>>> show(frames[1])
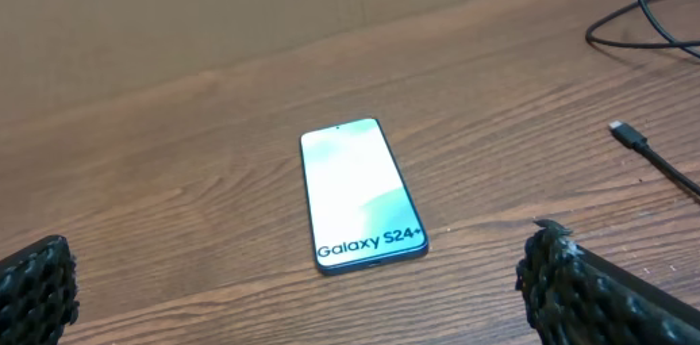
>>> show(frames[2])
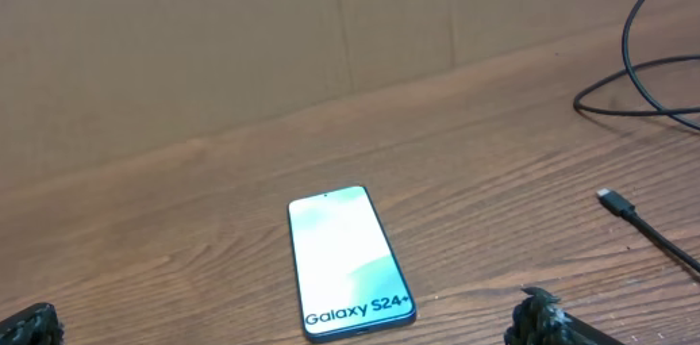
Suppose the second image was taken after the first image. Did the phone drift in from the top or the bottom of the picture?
the top

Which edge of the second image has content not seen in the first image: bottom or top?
top

